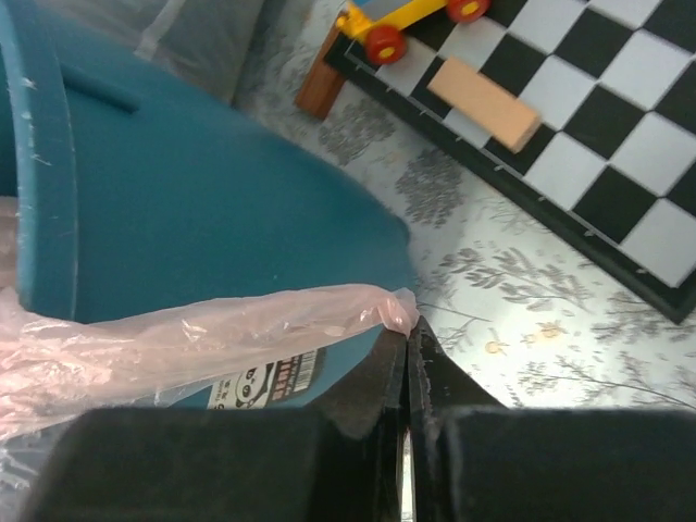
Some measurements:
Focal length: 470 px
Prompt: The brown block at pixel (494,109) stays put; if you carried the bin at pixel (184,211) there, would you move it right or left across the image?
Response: right

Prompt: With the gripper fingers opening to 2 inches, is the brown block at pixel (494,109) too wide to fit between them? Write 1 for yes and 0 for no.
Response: 0

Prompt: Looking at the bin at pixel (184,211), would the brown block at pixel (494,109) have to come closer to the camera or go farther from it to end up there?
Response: closer

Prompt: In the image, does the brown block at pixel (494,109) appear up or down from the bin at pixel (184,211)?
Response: up

